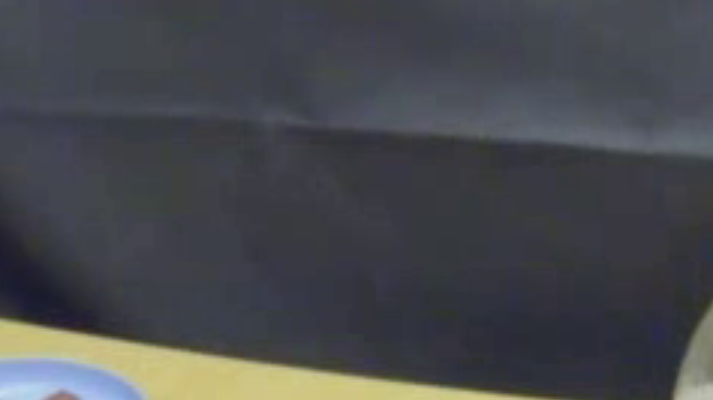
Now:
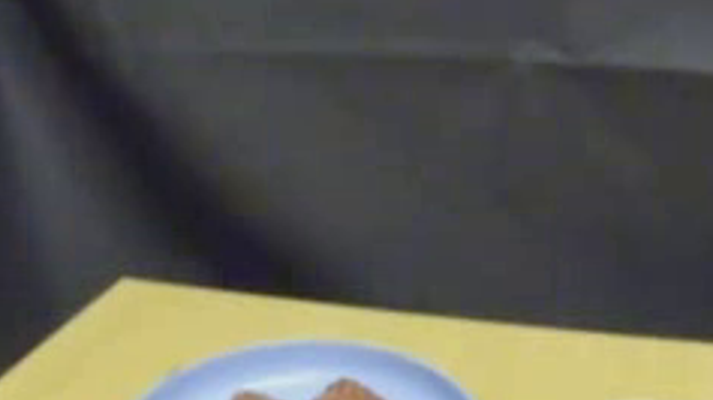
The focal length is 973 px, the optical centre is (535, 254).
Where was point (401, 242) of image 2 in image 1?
[161, 283]
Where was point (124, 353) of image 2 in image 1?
out of view
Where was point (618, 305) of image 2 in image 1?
[349, 347]
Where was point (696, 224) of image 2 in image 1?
[417, 273]
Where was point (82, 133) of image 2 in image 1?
out of view
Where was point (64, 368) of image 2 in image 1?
out of view
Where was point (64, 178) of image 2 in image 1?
out of view
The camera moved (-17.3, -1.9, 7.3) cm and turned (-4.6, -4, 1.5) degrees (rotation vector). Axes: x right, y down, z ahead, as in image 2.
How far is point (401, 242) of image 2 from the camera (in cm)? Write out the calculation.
Same point in image 1: (161, 283)
Lens distortion: too large to triangulate
Estimated depth ≈ 79.2 cm
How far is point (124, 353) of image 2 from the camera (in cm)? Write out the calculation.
Same point in image 1: out of view, so can't triangulate
Estimated depth ≈ 61.2 cm
